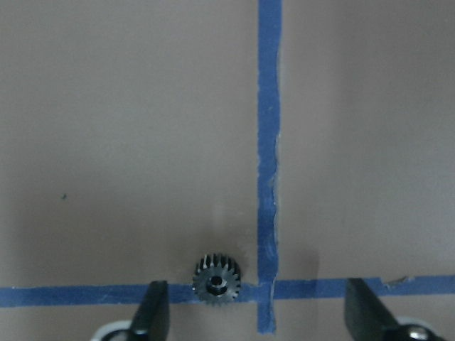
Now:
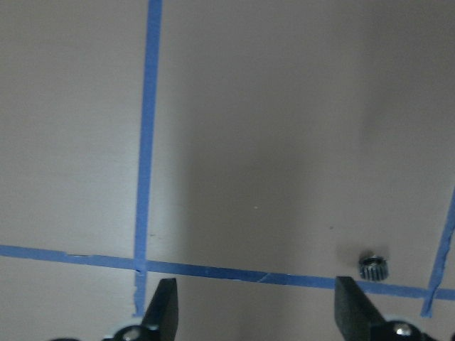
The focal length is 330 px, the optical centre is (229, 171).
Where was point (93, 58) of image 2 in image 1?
out of view
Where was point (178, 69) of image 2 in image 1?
out of view
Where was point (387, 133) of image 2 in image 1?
[140, 11]
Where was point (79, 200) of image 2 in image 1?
out of view
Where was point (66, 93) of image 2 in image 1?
out of view
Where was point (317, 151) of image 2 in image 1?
[29, 63]
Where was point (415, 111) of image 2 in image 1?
out of view
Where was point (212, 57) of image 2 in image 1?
out of view
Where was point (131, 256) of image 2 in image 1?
out of view
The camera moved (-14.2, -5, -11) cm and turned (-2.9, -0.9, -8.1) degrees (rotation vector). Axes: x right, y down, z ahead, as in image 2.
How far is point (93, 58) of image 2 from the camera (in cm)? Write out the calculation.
Match in image 1: out of view, so can't triangulate
Depth ≈ 23.9 cm
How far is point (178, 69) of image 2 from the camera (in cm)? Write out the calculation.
Match in image 1: out of view, so can't triangulate
Depth ≈ 23.9 cm
